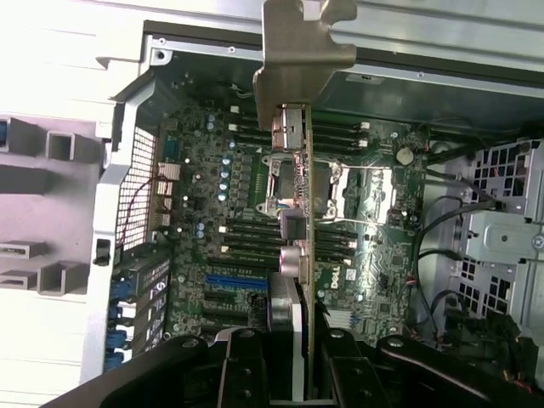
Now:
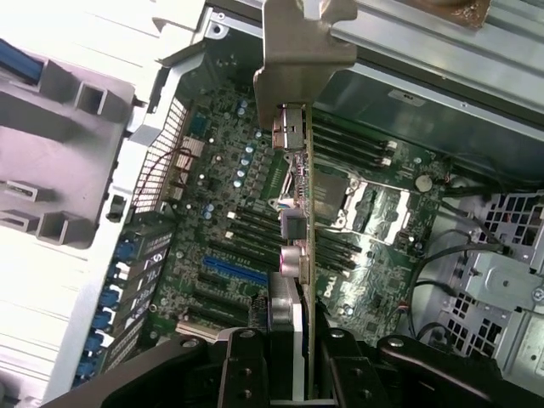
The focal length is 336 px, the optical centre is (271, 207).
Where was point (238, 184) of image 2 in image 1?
[223, 198]
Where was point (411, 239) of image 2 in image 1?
[404, 213]
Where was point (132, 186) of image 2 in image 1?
[112, 227]
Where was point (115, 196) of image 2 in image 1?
[98, 240]
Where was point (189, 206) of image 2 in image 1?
[180, 230]
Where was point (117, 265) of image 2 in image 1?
[118, 305]
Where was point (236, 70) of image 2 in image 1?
[195, 87]
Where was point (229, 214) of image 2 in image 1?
[220, 229]
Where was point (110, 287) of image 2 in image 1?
[116, 328]
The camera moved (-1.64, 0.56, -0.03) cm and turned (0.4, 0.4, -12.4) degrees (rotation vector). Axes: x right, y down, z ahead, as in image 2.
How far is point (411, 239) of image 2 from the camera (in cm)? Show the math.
Same point in image 1: (404, 213)
Lens distortion: small
With the camera's turn undone = (404, 213) rotated by (-0.4, -0.4, 12.4) degrees = (397, 243)
Disparity in x = 397 − 411 = -14 px
Pixels from centre = 397 − 271 = 126 px
Depth = (focal length × move right − pixels from centre × move ahead) / disparity = (336 × (-1.64) − 126 × (-0.03)) / (-14) = (-551.04 − (-3.78)) / (-14) = -547.26 / (-14) = 39.1 cm
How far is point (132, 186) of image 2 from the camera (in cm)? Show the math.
Same point in image 1: (112, 227)
Lens distortion: small
With the camera's turn undone = (112, 227) rotated by (-0.4, -0.4, 12.4) degrees = (108, 194)
Disparity in x = 108 − 132 = -24 px
Pixels from centre = 108 − 271 = -163 px
Depth = (focal length × move right − pixels from centre × move ahead) / disparity = (336 × (-1.64) − (-163) × (-0.03)) / (-24) = (-551.04 − 4.89) / (-24) = -555.93 / (-24) = 23.2 cm
